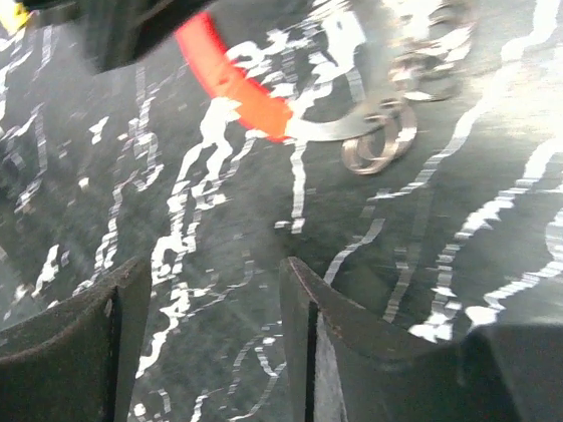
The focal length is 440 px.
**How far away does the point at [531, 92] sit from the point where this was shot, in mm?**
158 millimeters.

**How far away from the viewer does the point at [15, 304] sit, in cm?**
29.9 centimeters.

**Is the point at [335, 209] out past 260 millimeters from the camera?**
No.

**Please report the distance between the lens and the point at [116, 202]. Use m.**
0.244 meters.

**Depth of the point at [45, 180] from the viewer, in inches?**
10.6 inches.

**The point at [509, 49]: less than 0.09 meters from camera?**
No.

